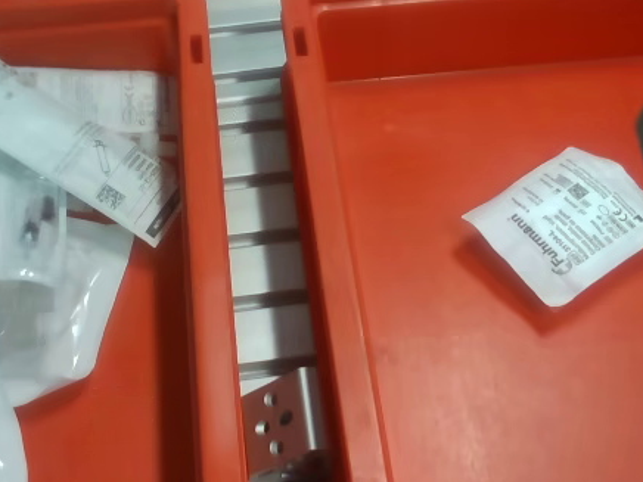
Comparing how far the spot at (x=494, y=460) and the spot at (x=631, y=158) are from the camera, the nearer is the spot at (x=494, y=460).
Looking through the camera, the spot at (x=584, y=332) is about 48 centimetres away.
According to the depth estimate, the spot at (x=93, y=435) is 44 centimetres from the camera.
